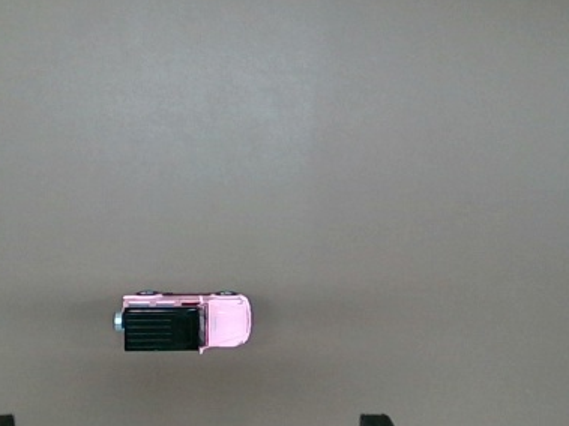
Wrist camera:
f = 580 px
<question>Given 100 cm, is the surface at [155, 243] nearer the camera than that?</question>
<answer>yes</answer>
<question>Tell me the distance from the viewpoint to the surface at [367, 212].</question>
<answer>60.4 cm</answer>
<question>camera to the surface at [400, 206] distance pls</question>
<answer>60.8 cm</answer>
